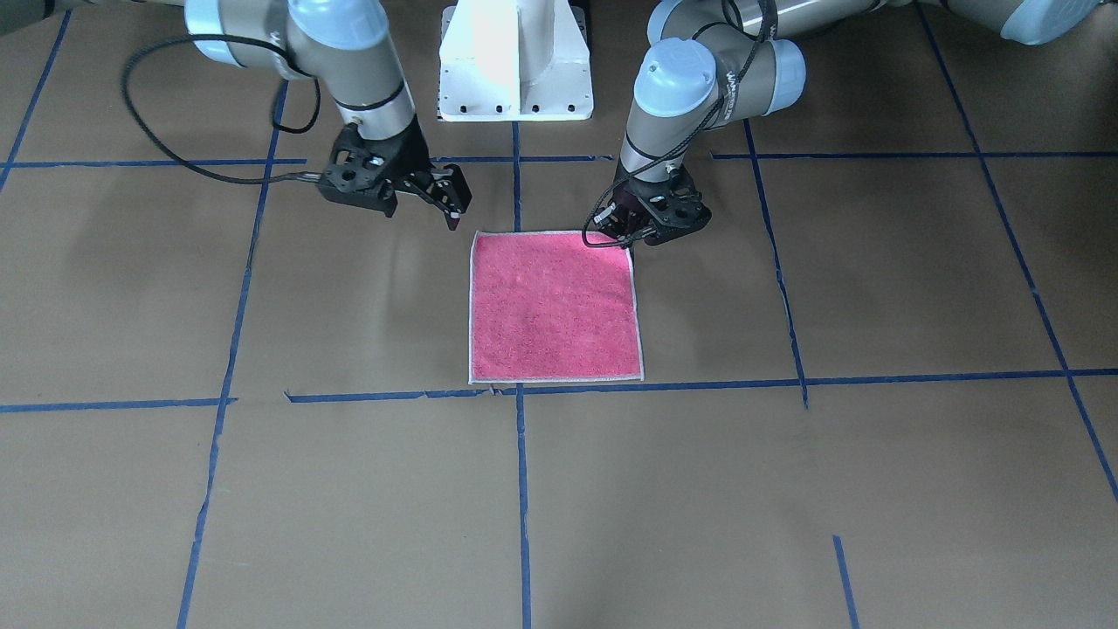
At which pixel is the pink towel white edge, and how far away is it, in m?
(547, 307), 0.885 m
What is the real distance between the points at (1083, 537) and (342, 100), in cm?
104.3
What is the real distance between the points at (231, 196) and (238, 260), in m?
0.118
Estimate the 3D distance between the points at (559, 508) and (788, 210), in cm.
59.7
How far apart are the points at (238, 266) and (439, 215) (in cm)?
30.5
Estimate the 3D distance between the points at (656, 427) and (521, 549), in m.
0.237
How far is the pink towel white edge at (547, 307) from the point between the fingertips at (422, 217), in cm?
21.8
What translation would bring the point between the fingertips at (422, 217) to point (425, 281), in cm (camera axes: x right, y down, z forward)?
-1.5, 7.9, 8.8
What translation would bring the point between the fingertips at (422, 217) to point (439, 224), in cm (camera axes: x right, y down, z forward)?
-0.4, -1.4, 13.7
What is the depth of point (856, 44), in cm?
113.7
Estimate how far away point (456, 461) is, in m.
0.790
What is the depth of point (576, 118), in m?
1.028
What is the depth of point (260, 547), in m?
0.740
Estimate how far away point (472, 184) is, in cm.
97.4
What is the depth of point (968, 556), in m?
0.774
